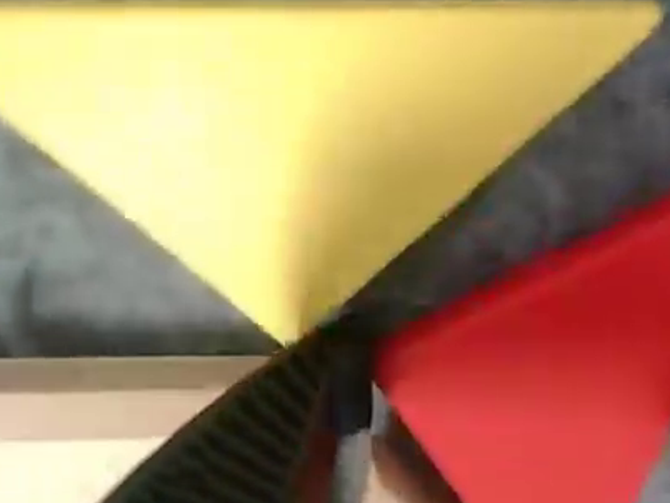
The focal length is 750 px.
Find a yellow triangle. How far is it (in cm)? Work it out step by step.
Location: (282, 139)
Edges: (271, 332), (272, 0)
Size in pixels = sqrt((272 - 271)**2 + (332 - 0)**2) = 332 px
Actual size ~ 4.8 cm
Depth = focal length * actual size / size in pixels = 750 * 4.8 / 332 = 10.8 cm
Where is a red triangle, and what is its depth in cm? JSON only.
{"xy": [539, 388], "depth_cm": 11.2}
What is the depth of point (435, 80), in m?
0.100
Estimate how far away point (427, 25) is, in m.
0.097
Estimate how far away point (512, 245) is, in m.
0.116
